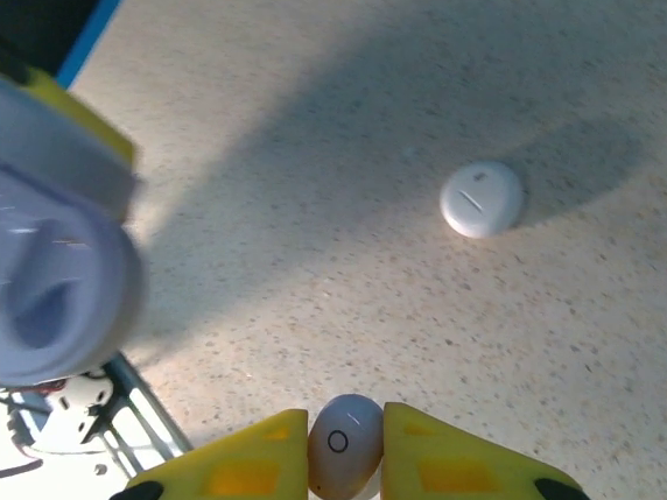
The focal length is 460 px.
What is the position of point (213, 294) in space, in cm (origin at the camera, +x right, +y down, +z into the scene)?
(-10.1, 3.7, 38.5)

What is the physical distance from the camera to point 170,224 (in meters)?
0.430

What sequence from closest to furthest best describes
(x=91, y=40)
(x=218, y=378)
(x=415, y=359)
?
(x=415, y=359) → (x=218, y=378) → (x=91, y=40)

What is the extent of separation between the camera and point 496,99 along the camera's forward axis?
0.309m

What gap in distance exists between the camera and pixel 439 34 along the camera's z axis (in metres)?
0.343

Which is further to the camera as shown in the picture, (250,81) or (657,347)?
(250,81)

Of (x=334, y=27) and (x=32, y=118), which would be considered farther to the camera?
(x=334, y=27)

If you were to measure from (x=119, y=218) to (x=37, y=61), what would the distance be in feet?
2.172

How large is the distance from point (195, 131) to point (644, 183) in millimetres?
371

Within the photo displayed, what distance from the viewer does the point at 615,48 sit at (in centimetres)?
28.1

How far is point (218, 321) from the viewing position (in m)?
0.375

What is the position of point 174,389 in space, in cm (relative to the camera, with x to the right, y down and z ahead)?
(-13.4, 11.8, 38.0)

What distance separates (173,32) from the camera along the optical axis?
501 millimetres

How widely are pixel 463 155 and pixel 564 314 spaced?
12.2 cm

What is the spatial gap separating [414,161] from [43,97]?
25.4 centimetres

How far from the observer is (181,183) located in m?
0.436

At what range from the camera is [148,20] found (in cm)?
52.8

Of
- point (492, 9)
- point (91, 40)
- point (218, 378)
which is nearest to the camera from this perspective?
point (492, 9)

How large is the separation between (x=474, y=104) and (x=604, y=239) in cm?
12.5

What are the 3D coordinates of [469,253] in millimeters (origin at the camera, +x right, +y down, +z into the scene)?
(87, 2, 293)

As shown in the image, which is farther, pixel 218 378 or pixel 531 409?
pixel 218 378

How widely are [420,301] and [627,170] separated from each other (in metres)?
0.144

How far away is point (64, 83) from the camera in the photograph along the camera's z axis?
60.2 cm
